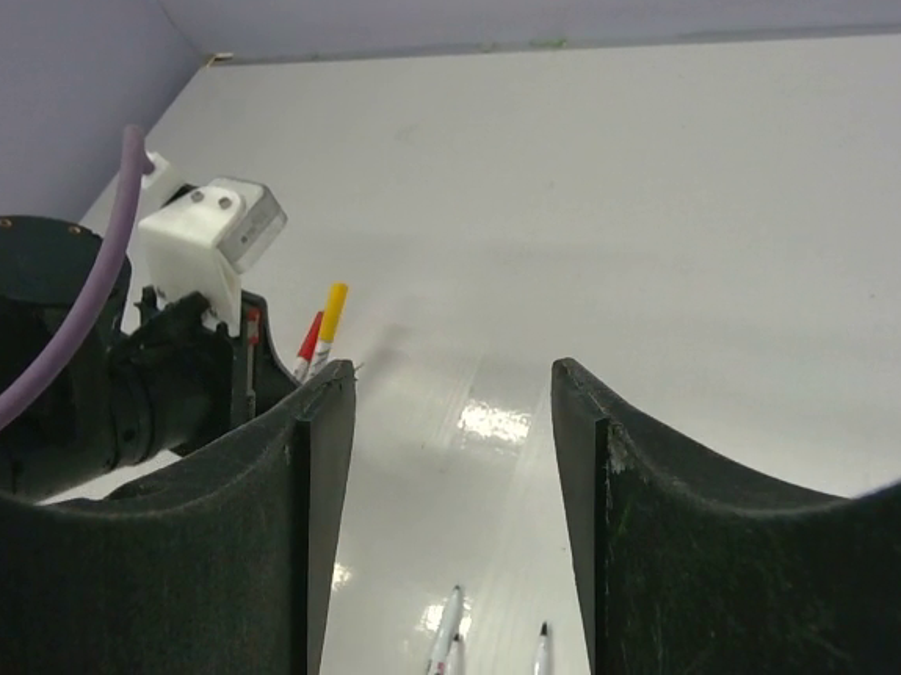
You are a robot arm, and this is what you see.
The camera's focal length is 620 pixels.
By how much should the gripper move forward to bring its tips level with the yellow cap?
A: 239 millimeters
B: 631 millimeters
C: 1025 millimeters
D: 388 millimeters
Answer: A: 239 millimeters
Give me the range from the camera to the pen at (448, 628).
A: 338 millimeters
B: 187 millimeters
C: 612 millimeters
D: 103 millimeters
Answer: A: 338 millimeters
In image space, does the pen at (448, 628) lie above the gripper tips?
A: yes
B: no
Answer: B: no
